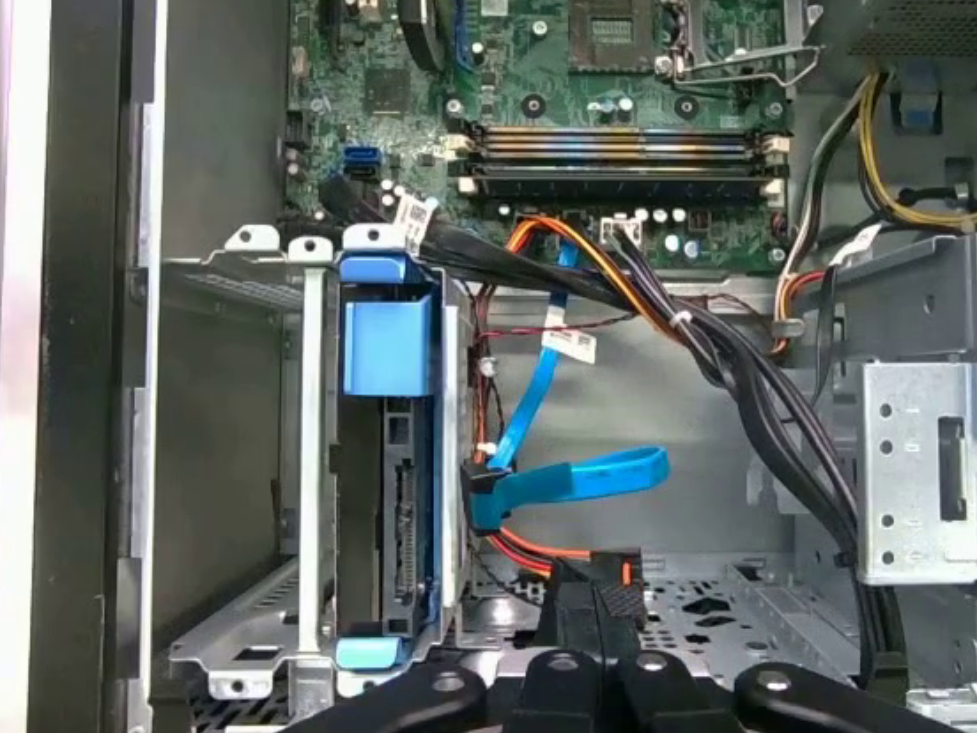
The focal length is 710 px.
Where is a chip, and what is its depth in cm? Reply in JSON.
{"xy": [611, 20], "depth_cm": 34.3}
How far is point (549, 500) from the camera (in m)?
0.230
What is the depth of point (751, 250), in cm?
34.1
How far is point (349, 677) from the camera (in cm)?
19.1
